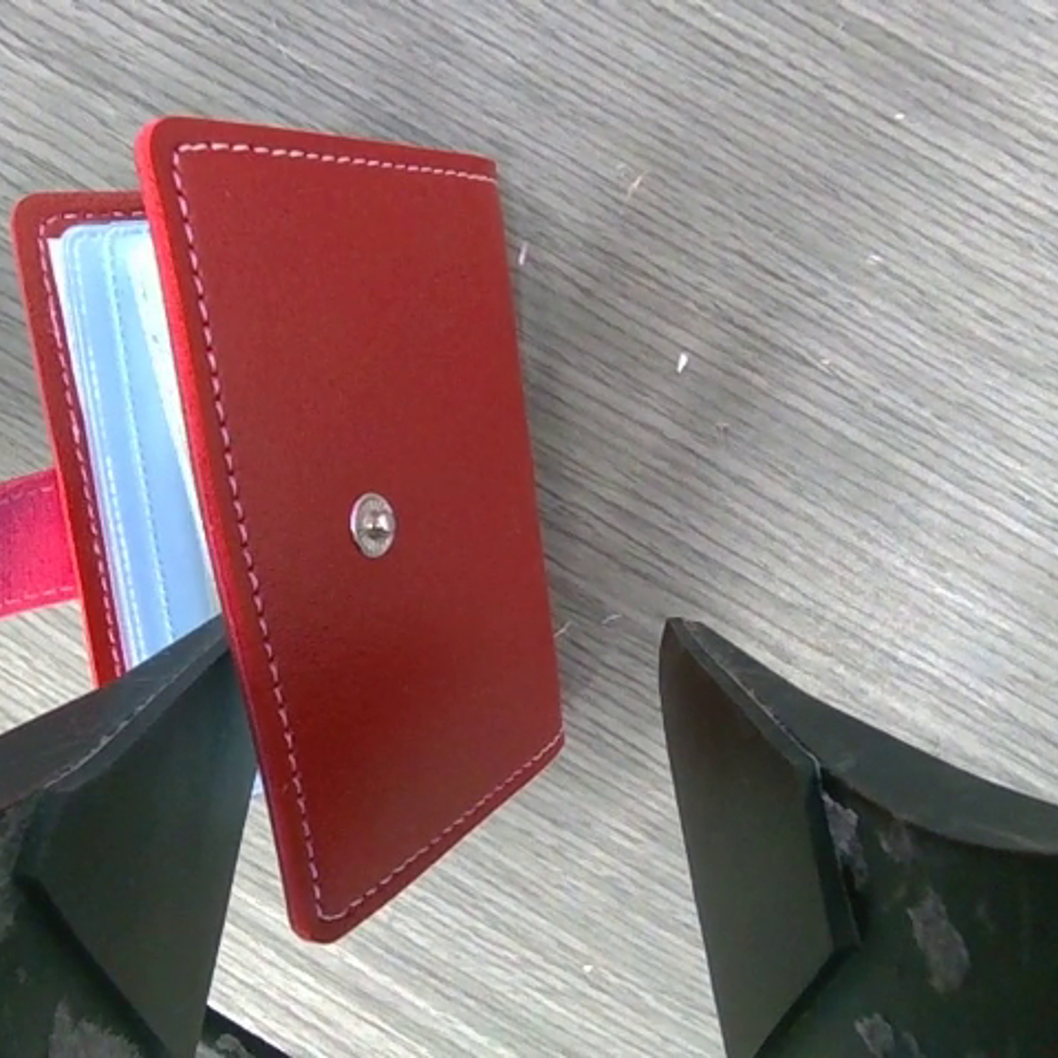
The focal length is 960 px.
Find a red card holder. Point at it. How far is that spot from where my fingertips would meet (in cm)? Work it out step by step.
Where the fingertips would meet: at (455, 640), depth ~ 14.9 cm
Red card holder: at (329, 247), depth ~ 12.6 cm
Ahead = object depth - fingertip depth = 12.6 - 14.9 = -2.3 cm
Right of the fingertips ~ -1.6 cm
Down from the fingertips ~ -5.4 cm
Total distance = sqrt(ahead**2 + right**2 + down**2) = sqrt((-2.3)**2 + (-1.6)**2 + (-5.4)**2) = 6.1 cm
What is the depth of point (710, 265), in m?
0.169
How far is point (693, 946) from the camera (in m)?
0.194
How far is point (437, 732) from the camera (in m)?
0.142
